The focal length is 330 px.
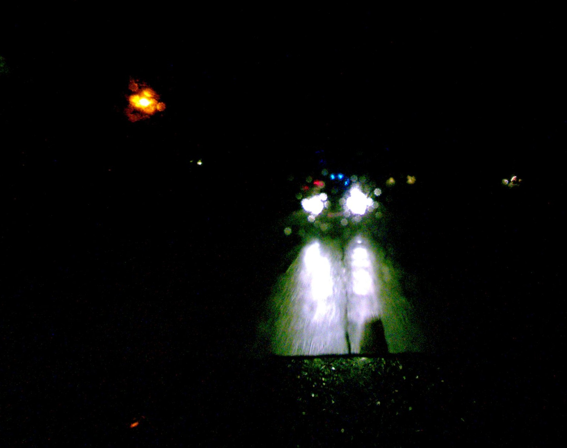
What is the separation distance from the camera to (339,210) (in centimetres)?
1107

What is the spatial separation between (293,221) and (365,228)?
433 cm

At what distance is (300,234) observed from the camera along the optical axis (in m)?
11.5

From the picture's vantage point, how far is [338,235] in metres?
10.9

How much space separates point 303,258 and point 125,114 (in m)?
59.7

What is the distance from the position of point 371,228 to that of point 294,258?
4.56m

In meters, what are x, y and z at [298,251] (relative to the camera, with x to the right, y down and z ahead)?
(0.46, 0.69, 8.58)

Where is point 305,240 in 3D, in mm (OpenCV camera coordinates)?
(761, 512, 10091)

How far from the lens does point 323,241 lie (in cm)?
1103

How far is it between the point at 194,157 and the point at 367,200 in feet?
48.0

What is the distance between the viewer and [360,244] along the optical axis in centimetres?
877

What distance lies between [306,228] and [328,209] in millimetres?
1861

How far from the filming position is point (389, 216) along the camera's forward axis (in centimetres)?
1495

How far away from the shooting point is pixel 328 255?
7880mm

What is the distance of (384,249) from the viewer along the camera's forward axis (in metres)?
7.89

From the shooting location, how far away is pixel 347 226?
12813 millimetres

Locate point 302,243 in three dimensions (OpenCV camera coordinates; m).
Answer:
(0.63, 0.57, 9.76)
